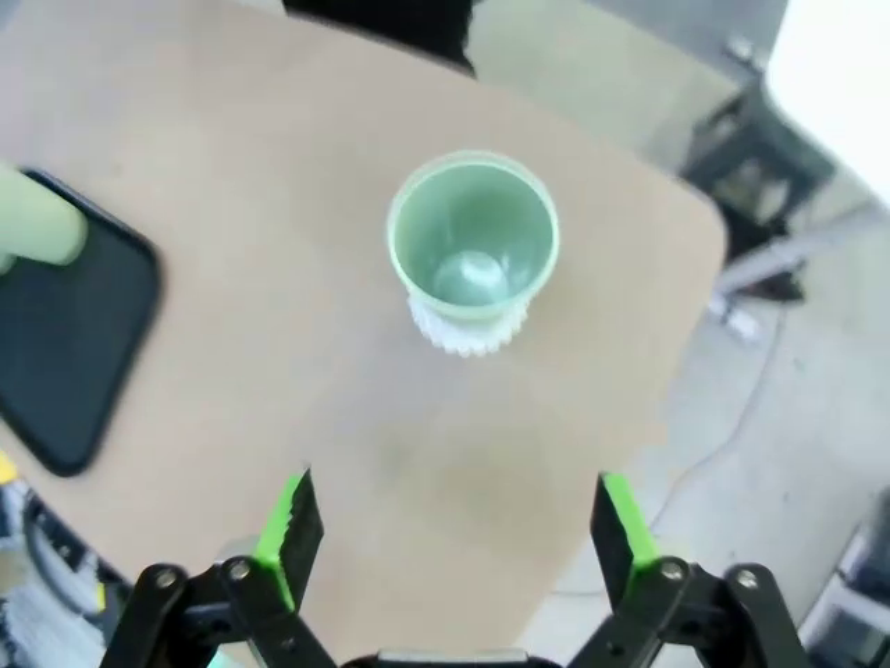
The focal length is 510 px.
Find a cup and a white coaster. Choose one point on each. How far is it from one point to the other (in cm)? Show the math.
Cup: pixel (470, 221), depth ~ 33.5 cm
White coaster: pixel (465, 340), depth ~ 39.0 cm
Gap across the image ~ 7.9 cm
Depth gap = 39.0 - 33.5 = 5.5 cm
Total distance = sqrt(gap across the image**2 + depth gap**2) = sqrt(7.9**2 + 5.5**2) = 9.6 cm
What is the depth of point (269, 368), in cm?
40.9
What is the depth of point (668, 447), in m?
1.284
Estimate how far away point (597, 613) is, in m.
1.279
